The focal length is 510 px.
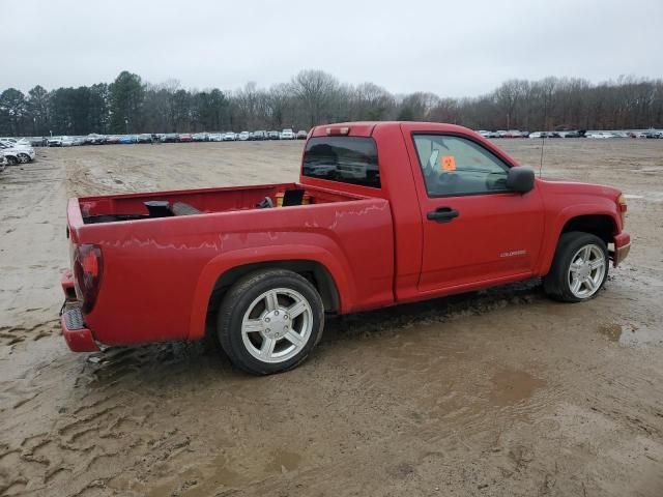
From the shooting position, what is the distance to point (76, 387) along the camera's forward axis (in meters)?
3.65

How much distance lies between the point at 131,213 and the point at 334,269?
241cm

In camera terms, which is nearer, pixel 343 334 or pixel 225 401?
pixel 225 401

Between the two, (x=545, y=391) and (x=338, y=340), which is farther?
(x=338, y=340)

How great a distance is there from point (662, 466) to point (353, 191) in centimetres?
288

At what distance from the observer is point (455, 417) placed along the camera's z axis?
10.5 feet

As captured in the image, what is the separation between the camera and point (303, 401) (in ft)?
11.3

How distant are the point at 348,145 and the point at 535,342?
7.62 feet

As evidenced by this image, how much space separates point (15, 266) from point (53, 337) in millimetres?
3012

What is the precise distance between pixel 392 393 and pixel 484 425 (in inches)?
25.3

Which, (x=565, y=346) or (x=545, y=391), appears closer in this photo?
(x=545, y=391)

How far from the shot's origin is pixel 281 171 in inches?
871

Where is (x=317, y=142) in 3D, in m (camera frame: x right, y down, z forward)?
(-0.14, -1.08, 5.20)

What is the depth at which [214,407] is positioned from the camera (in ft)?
11.1

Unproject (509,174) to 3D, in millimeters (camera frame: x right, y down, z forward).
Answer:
(1546, -645, 4453)

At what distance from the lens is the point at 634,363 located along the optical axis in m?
3.86

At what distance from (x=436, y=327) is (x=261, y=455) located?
2.18m

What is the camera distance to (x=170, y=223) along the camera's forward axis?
3270mm

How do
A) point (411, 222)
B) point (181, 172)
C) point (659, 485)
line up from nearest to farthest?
point (659, 485), point (411, 222), point (181, 172)

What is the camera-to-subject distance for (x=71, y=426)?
125 inches

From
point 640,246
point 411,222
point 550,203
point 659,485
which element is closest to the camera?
point 659,485

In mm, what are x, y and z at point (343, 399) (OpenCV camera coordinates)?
(80, 1016, 3447)

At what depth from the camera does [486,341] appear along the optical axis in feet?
14.0
